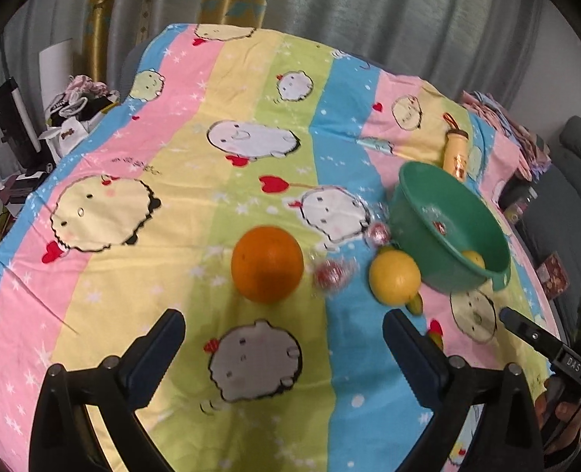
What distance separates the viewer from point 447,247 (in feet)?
0.641

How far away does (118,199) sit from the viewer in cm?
22.7

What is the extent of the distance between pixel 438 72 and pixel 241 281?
1.235 meters

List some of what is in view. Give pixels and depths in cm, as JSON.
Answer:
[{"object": "orange", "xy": [267, 264], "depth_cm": 17.0}]

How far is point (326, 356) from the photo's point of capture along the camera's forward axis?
175 mm

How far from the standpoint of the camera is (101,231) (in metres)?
0.194

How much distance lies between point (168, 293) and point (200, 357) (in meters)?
0.063

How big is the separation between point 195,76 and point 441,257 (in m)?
0.545

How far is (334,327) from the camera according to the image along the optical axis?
0.196 metres

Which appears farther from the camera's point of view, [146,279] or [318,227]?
[318,227]

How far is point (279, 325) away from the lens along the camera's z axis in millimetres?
188

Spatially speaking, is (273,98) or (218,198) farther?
(273,98)

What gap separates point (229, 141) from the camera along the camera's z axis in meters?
0.364

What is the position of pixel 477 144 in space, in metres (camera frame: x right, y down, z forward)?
(0.565, -0.281, 0.515)

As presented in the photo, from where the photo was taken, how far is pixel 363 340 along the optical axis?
0.628ft

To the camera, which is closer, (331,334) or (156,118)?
(331,334)

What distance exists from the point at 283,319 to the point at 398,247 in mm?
163

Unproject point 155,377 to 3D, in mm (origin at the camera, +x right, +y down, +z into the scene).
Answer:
(-50, 52, 66)
